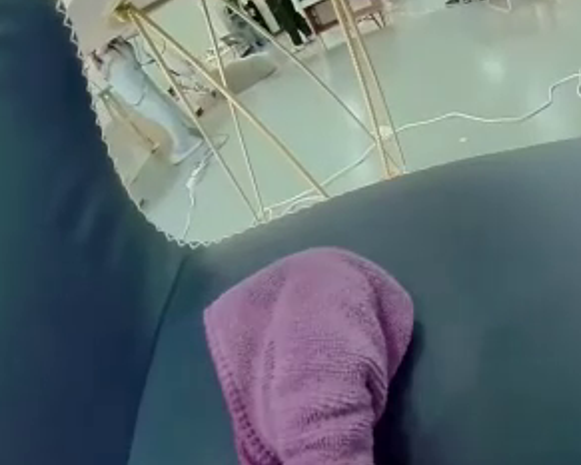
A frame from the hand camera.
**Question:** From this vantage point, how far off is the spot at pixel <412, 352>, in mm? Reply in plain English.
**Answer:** The estimated depth of the spot at pixel <412, 352> from the camera is 107 millimeters.

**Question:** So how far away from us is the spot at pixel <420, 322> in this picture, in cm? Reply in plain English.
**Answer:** The spot at pixel <420, 322> sits 11.2 centimeters from the camera.

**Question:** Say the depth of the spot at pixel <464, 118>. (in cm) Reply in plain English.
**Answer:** The z-distance from the camera to the spot at pixel <464, 118> is 90.0 centimeters.

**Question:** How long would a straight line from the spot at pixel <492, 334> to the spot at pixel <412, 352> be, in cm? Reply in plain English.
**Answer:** The direct distance between the spot at pixel <492, 334> and the spot at pixel <412, 352> works out to 3.2 centimeters.

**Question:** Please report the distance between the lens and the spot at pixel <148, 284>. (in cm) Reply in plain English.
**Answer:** The range from the camera to the spot at pixel <148, 284> is 20.1 centimeters.

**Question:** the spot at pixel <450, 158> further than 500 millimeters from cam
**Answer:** Yes

